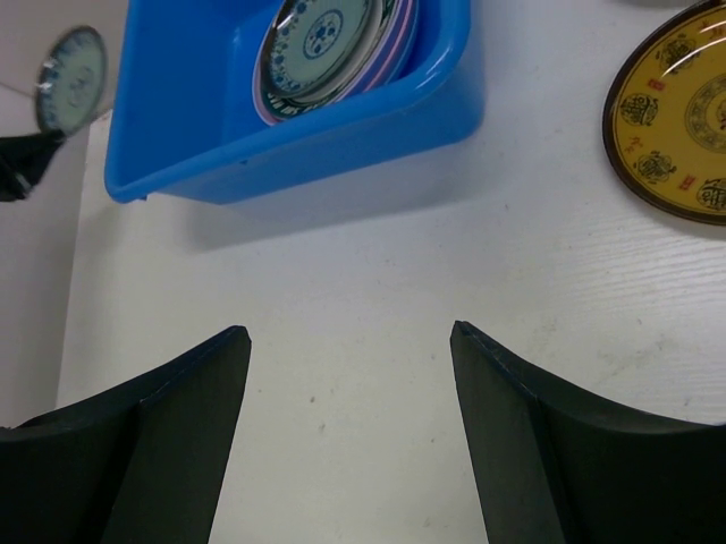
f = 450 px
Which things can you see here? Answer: I can see a blue bin, several patterned plates, a white surface and dark gripper fingers.
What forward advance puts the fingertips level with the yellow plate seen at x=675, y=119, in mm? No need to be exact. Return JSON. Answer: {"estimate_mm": 177}
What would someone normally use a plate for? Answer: A plate is normally used for serving or eating food.
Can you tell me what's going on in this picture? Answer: A gripper's two dark fingers are over a white surface with a blue bin of stacked plates and a yellow patterned plate, while another plate is held by something black at the left.
